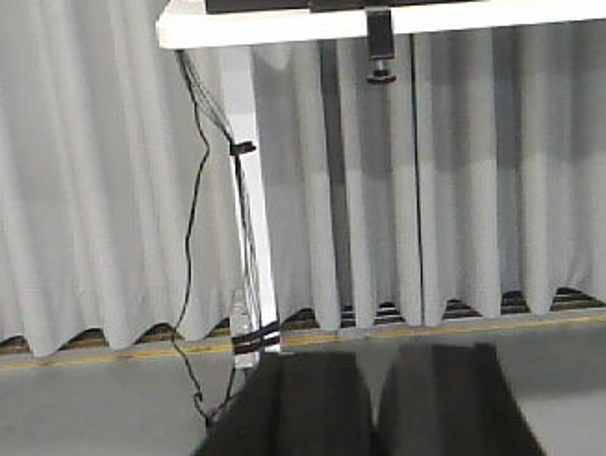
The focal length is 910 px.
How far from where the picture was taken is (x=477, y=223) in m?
1.917

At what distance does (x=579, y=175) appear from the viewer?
1.920m

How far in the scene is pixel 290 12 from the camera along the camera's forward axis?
108.3cm

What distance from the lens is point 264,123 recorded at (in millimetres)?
1865

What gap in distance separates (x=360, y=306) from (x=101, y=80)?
71.6 centimetres

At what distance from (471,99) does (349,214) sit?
1.144 feet

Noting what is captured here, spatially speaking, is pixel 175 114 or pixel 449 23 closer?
pixel 449 23

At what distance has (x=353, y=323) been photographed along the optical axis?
2.030 metres

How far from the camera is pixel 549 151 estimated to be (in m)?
1.862

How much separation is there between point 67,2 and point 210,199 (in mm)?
486

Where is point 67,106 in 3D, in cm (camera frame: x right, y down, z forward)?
(-45.9, -24.0, 182.7)

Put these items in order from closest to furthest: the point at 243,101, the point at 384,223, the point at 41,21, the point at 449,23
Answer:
the point at 449,23
the point at 243,101
the point at 41,21
the point at 384,223

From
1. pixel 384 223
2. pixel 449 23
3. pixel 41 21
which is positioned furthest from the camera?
pixel 384 223

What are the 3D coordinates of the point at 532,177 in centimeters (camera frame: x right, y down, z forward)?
(47.8, -10.6, 187.3)

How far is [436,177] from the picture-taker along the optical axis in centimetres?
188.8

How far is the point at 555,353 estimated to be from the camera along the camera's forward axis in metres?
1.913

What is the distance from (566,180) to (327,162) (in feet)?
1.698

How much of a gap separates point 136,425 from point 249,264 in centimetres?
52.8

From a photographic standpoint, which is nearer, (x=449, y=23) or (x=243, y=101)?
(x=449, y=23)

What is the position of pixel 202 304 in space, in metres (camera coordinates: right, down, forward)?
(-0.218, 0.168, 2.044)

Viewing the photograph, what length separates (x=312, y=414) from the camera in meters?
0.105

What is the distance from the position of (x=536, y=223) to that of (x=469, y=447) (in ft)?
6.166

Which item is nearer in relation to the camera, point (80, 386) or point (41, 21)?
point (41, 21)
